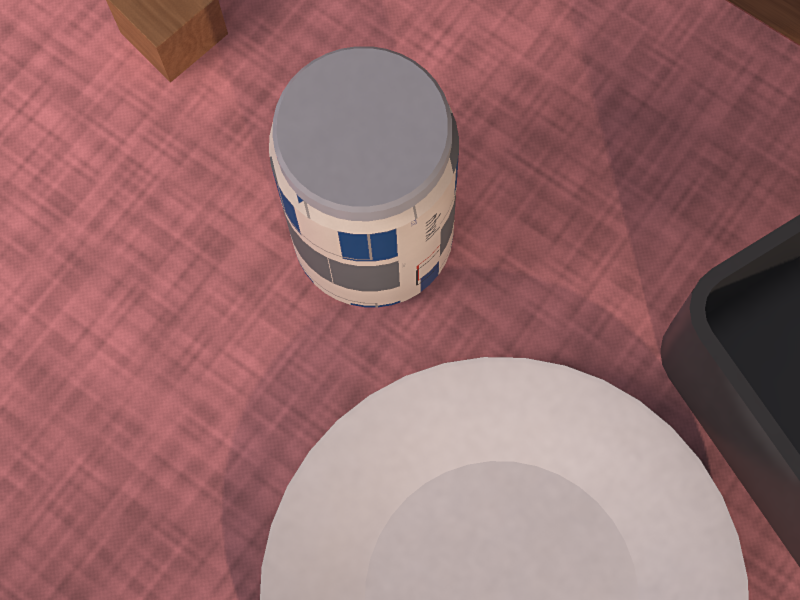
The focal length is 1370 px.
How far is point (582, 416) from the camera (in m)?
0.69
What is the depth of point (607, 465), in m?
0.69
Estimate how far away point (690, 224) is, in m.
0.73
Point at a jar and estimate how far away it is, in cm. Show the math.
Pixel: (367, 174)
Opposite edges: (274, 176), (456, 176)
Size in the image = 456 - 274 = 182 px
Real size ≈ 8.0 cm
Depth = focal length · real size / size in the image = 1370 · 8.0 / 182 = 60.2 cm
